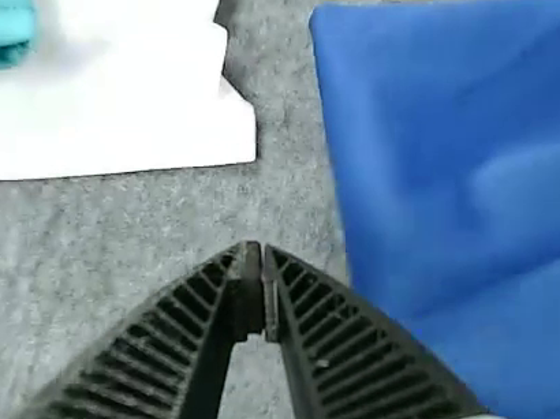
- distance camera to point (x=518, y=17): 21.1 cm
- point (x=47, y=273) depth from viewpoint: 21.0 cm
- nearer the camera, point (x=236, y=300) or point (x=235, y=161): point (x=236, y=300)
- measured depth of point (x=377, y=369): 9.2 cm
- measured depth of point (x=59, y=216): 21.3 cm
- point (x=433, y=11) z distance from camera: 21.0 cm
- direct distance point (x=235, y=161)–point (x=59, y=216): 6.2 cm
